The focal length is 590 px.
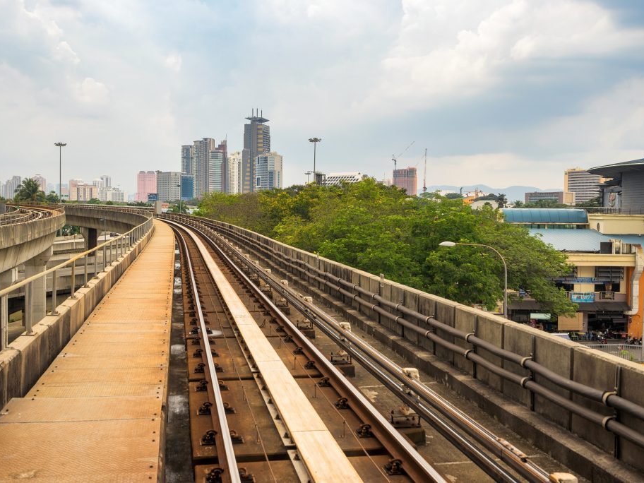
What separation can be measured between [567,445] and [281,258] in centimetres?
2113

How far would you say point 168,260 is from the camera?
98.3ft

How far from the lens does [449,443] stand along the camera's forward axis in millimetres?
7563

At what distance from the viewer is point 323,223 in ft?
171

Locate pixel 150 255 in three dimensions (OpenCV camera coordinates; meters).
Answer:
(-9.62, 0.81, 33.12)

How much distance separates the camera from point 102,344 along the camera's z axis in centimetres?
1082

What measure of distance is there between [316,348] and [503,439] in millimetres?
5416

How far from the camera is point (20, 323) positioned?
44.7 metres

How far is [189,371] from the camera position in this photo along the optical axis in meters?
10.3

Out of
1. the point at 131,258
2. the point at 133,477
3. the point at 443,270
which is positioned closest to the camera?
the point at 133,477

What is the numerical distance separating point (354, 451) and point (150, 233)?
48.9m

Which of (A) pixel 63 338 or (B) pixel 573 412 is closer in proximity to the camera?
(B) pixel 573 412

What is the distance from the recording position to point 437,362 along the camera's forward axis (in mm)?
10327

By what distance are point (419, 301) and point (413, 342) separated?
880 millimetres

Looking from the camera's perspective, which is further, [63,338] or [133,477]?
[63,338]

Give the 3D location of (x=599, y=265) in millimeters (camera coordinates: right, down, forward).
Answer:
(29702, 2608, 63745)

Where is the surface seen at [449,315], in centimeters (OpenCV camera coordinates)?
(221, 128, 1032)

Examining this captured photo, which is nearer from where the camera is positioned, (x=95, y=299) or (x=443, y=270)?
(x=95, y=299)

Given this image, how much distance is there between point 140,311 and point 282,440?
856 cm

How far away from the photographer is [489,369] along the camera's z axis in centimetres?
850

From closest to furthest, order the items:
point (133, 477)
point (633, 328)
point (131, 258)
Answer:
point (133, 477)
point (131, 258)
point (633, 328)

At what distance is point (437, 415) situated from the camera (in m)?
7.74

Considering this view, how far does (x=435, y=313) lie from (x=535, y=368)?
349 cm
